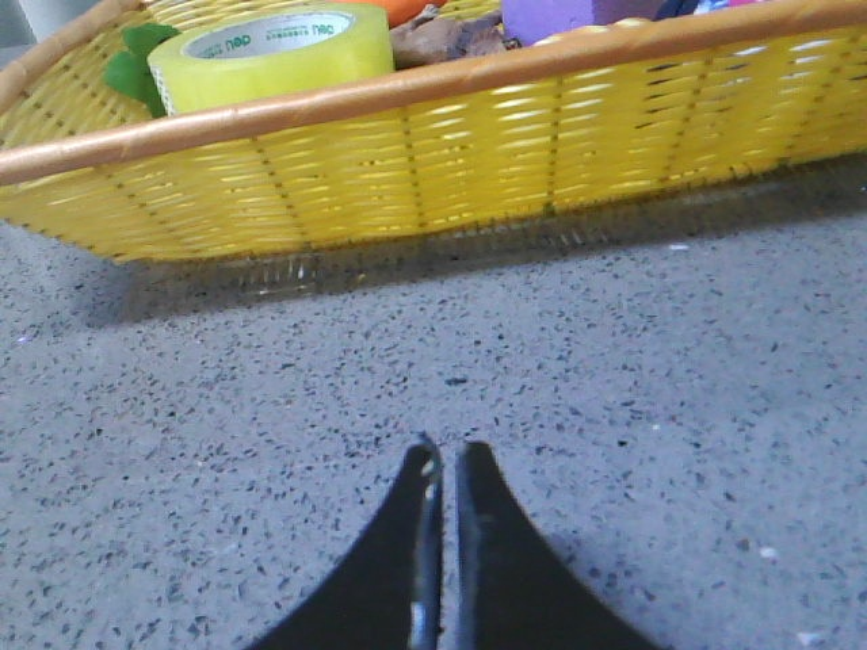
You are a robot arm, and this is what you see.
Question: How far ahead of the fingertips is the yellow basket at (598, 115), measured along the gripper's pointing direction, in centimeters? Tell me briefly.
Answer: 11.3 cm more.

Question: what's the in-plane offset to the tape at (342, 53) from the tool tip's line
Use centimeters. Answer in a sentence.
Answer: Go 4.0 cm left and 7.4 cm up.

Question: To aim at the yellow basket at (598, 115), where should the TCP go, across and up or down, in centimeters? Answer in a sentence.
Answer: The move is 5.0 cm right and 5.5 cm up.

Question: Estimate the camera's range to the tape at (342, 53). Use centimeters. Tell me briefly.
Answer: About 28.9 cm.

